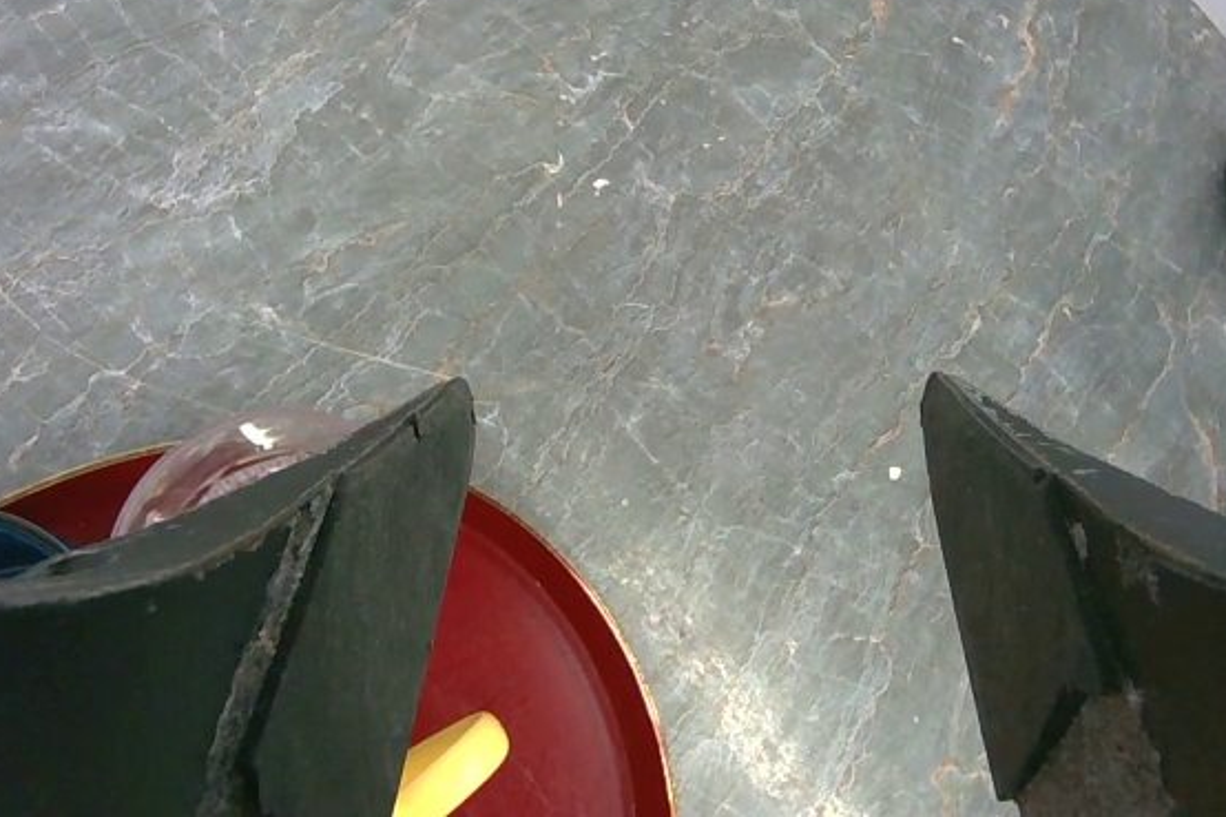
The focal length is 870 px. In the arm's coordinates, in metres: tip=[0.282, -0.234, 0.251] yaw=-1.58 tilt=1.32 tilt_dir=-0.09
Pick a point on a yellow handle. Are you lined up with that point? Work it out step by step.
Yellow handle: at (445, 767)
Going straight down, the gripper lands at: (538, 560)
Gap right in the image ≈ -0.030 m
Gap up in the image ≈ -0.065 m
Image right, in the arm's axes = (cos(yaw), sin(yaw)) = (cos(-1.58), sin(-1.58)) = (-0.009, -1.000)
Image up, in the arm's axes = (-sin(yaw), cos(yaw)) = (1.000, -0.009)
Move = gap right × image right + gap up × image up = -0.030 × (-0.009, -1.000) + (-0.065) × (1.000, -0.009) = (-0.065, 0.031) m
Target = tip + move = (0.282, -0.234) + (-0.065, 0.031) = (0.217, -0.203) m
Length of the move = √((-0.065)² + 0.031²) = 0.072 m
Lined up (within 0.02 m)? 0.072 ≥ 0.02, so no
